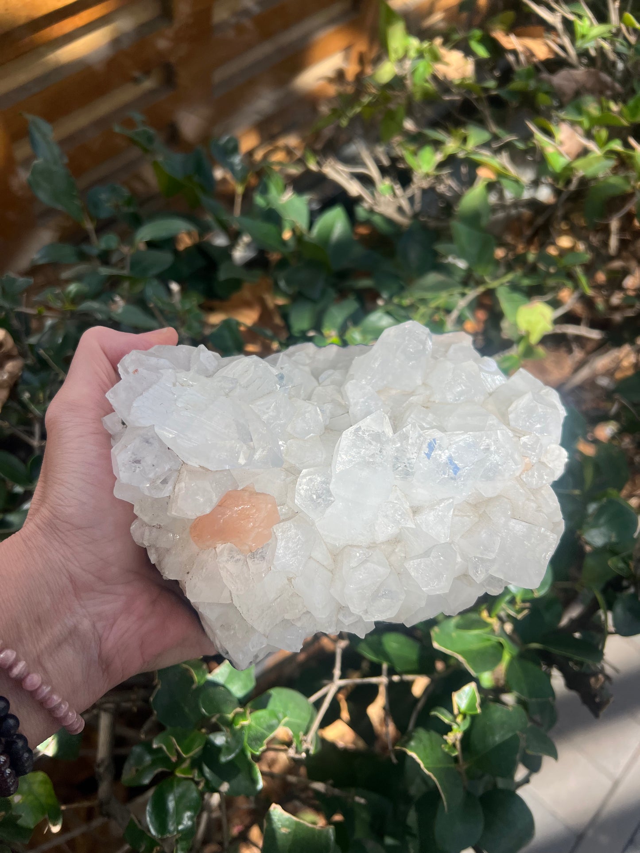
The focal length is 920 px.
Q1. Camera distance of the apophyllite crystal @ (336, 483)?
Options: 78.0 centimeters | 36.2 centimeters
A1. 36.2 centimeters

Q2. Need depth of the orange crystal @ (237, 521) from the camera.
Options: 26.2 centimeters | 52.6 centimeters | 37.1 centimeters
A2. 37.1 centimeters

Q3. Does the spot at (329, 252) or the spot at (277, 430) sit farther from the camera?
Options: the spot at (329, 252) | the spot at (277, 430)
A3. the spot at (329, 252)

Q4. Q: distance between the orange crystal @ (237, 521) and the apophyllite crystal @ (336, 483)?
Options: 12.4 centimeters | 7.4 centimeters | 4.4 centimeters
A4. 4.4 centimeters

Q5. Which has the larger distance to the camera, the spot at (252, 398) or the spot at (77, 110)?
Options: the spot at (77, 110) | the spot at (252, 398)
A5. the spot at (77, 110)

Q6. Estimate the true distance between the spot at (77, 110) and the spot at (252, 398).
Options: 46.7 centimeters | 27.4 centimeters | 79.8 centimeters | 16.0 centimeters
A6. 27.4 centimeters

